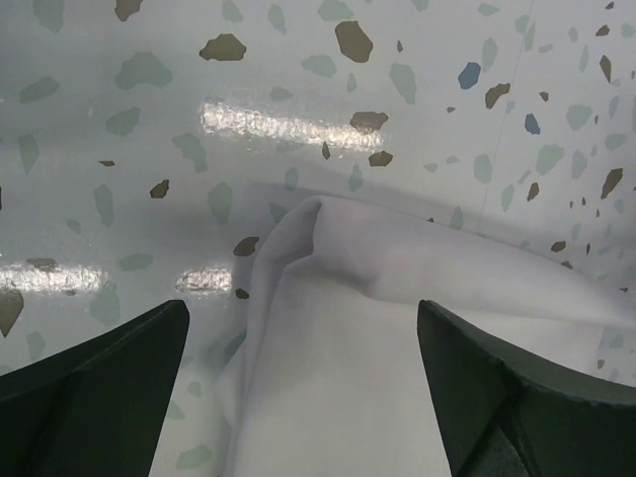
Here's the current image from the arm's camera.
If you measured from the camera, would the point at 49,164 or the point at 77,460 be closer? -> The point at 77,460
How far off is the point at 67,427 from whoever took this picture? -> 77 mm
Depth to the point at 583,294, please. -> 220 mm
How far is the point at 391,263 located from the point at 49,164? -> 147 mm
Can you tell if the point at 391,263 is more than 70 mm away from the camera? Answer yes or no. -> Yes
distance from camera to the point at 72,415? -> 78 mm
